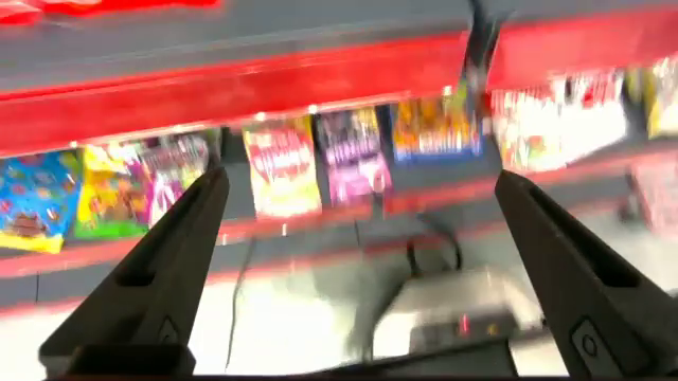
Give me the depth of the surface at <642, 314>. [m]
Approximately 0.073 meters.
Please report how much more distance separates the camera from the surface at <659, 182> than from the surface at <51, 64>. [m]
Approximately 0.893 meters.
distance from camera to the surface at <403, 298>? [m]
Approximately 0.883 meters.
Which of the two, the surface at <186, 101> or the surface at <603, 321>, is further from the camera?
The surface at <186, 101>.
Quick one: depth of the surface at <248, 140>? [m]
Approximately 0.579 meters.
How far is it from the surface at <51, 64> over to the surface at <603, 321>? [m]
Approximately 0.261 meters.
